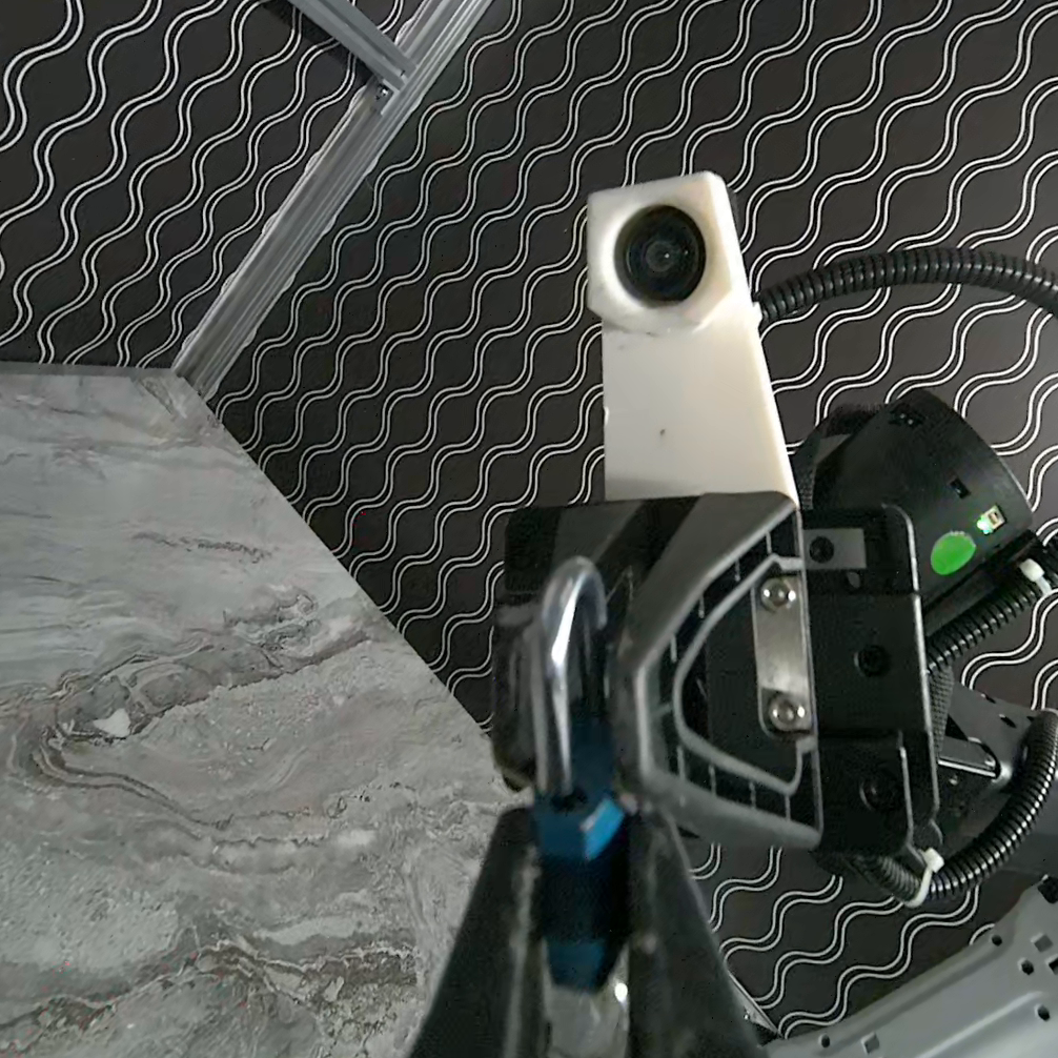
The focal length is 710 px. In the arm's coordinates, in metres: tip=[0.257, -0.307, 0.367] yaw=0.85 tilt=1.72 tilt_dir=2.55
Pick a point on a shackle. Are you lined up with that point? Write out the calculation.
Shackle: at (561, 668)
Where the gripper would land if lowered vertically: (587, 835)
Offset right in the picture: about -0.018 m
Offset up in the picture: about 0.001 m
Picture right, in the arm's axes = (cos(yaw), sin(yaw)) = (cos(0.85), sin(0.85)) = (0.660, 0.751)
Picture up, in the arm's axes = (-sin(yaw), cos(yaw)) = (-0.751, 0.660)
Move = offset right * picture right + offset up * picture up = -0.018 * (0.660, 0.751) + 0.001 * (-0.751, 0.660) = (-0.013, -0.013) m
New position = tip + move = (0.257, -0.307) + (-0.013, -0.013) = (0.244, -0.320) m
Distance to move = sqrt((-0.013)^2 + (-0.013)^2) = 0.018 m
Lined up (within 0.02 m)? 0.018 < 0.02, so yes
